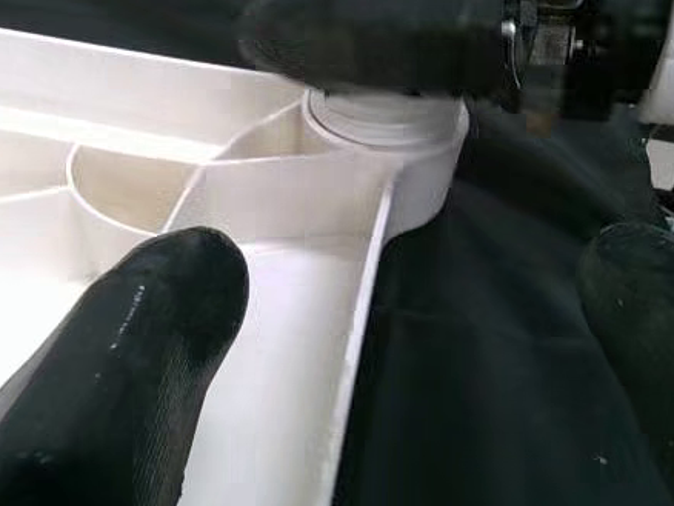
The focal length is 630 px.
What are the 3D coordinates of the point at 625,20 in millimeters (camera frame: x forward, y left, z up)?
(126, -61, 49)

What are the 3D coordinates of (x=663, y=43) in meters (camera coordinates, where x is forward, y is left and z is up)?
(0.127, -0.070, 0.045)

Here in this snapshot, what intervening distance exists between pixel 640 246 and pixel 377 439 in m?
0.104

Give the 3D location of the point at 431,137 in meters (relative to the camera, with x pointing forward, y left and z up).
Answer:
(0.192, -0.030, 0.036)

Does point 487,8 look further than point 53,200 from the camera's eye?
No

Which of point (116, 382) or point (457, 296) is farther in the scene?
point (457, 296)

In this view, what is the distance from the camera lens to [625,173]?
0.882 ft

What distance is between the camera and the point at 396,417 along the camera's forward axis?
176 millimetres

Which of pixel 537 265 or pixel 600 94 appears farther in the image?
pixel 537 265

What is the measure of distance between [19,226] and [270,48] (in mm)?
87

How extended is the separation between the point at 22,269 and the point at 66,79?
0.069m

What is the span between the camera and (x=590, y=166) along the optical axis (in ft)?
0.872

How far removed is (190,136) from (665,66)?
0.146 metres

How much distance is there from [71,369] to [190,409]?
0.018 m

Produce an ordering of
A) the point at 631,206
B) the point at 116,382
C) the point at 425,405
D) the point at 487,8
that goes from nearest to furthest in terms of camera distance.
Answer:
the point at 116,382
the point at 487,8
the point at 425,405
the point at 631,206

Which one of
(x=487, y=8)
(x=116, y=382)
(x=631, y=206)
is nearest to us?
(x=116, y=382)

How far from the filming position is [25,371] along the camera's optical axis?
2.53 inches

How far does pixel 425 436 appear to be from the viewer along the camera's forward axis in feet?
0.565

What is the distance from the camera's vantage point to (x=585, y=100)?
0.463ft

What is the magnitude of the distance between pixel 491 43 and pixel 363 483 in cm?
11.1

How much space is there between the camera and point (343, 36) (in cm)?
14.2

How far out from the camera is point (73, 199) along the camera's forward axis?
178 millimetres

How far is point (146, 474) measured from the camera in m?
0.063
